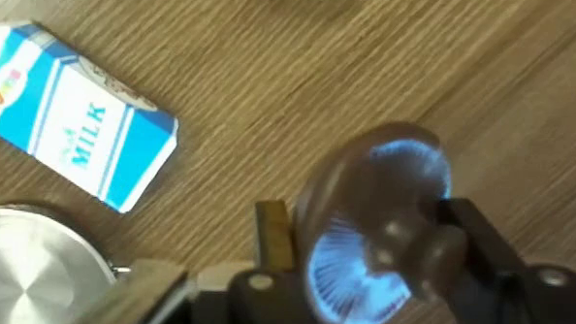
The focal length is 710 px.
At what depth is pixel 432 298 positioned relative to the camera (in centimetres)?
15.1

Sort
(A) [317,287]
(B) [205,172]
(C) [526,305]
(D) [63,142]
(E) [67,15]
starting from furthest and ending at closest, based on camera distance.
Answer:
(B) [205,172], (E) [67,15], (D) [63,142], (A) [317,287], (C) [526,305]

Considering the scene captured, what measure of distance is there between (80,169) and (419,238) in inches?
6.53

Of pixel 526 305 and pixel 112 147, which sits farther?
pixel 112 147

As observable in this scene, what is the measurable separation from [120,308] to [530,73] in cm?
27.1

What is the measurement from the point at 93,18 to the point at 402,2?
137 mm

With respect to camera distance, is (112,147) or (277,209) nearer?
(277,209)

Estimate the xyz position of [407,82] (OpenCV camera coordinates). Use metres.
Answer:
(0.055, -0.036, 0.332)

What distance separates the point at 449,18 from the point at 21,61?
18.6 cm

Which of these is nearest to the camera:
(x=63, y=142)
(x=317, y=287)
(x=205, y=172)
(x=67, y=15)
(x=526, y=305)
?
(x=526, y=305)

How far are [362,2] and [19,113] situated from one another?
0.155 meters

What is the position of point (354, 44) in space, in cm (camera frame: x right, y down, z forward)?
(3.0, -5.3, 32.5)

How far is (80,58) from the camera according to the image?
0.297 metres

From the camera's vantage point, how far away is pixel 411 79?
0.332 m

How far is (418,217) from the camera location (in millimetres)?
158

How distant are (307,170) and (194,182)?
54mm

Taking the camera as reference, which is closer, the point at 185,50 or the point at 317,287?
the point at 317,287

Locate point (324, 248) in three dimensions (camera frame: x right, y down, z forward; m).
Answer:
(0.008, 0.018, 0.152)

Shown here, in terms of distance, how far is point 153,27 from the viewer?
31.3cm

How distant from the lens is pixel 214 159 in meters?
0.330

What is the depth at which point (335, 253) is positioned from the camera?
153 millimetres

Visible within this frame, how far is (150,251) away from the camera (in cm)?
33.6

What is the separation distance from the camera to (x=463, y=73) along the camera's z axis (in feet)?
1.096
